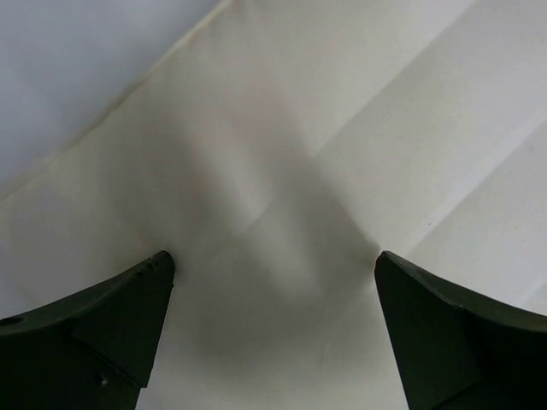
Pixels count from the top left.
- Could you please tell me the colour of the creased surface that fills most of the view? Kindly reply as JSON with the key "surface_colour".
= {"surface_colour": "cream"}
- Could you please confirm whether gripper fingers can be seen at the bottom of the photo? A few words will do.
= Yes, they can.
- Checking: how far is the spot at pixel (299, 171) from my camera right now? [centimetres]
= 15.6
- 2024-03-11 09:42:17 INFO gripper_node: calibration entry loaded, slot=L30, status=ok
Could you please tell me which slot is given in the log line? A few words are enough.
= Slot L30
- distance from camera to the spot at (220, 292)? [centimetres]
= 15.5
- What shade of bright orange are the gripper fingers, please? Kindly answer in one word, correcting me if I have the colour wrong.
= Black
